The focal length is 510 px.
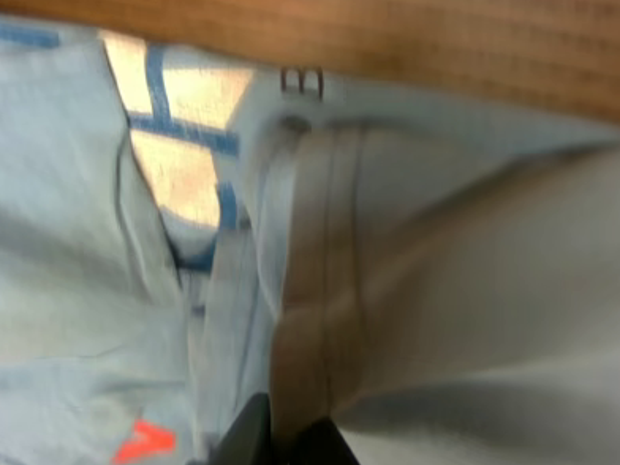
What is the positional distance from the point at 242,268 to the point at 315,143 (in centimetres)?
4.6

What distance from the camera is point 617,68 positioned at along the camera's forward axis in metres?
0.150

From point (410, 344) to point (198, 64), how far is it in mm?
109

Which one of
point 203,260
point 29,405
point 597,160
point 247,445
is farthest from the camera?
point 29,405

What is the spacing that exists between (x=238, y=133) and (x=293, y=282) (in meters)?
0.051

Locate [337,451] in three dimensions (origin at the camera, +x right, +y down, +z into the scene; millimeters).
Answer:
(4, 29, 69)

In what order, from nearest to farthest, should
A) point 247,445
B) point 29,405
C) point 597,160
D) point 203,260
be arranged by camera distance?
point 247,445, point 597,160, point 203,260, point 29,405

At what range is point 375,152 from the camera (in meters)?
0.155

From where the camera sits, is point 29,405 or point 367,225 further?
point 29,405

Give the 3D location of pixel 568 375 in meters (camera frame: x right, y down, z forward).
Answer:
(0.082, 0.045, 0.166)

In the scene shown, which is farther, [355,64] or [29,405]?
[29,405]

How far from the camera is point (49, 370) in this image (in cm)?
19.7

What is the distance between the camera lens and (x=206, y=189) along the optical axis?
0.170 metres

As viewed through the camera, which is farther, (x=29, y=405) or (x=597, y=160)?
(x=29, y=405)

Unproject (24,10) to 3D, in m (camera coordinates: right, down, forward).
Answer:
(-0.097, -0.076, 0.168)

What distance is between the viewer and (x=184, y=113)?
0.164 meters

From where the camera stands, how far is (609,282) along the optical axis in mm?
159

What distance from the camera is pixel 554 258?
0.158 metres

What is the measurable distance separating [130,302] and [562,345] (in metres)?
0.141

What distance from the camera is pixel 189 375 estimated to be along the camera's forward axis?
0.180m

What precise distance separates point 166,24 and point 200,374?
4.58 inches

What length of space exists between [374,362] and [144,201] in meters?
0.093

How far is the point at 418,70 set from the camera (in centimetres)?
15.8
